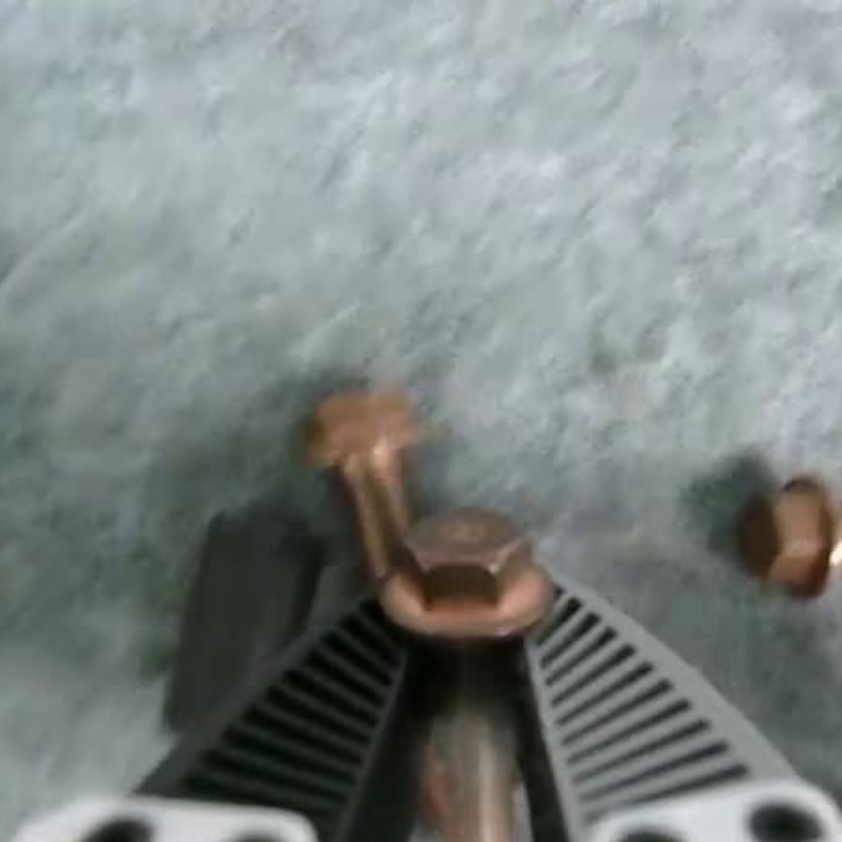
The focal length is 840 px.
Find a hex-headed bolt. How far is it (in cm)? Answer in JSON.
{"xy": [466, 578], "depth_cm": 10.6}
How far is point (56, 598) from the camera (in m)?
0.129
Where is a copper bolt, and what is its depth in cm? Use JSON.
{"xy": [798, 535], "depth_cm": 12.9}
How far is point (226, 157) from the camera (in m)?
0.134
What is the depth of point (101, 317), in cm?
13.1
